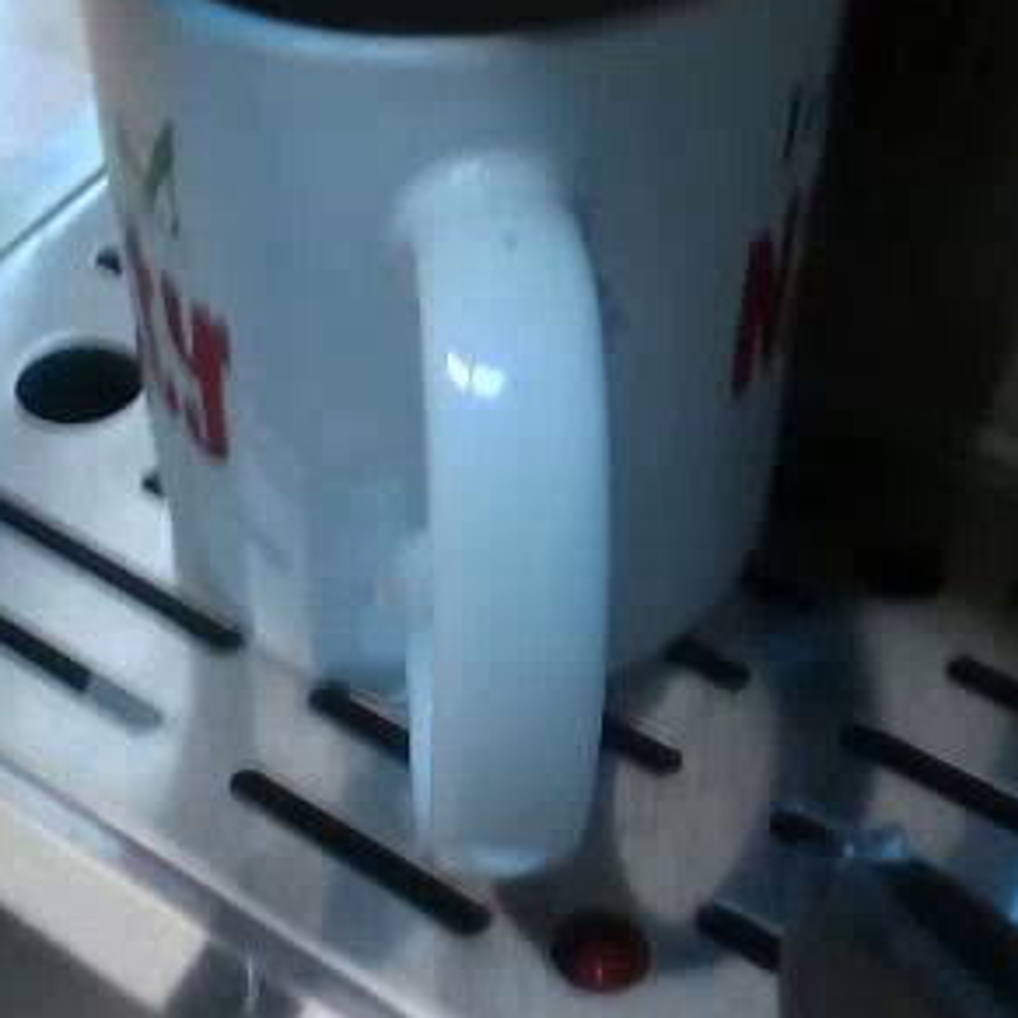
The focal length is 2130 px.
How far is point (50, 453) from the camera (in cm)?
29.6
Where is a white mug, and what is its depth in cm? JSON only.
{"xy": [463, 239], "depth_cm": 19.3}
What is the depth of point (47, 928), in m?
0.256
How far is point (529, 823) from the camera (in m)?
0.207
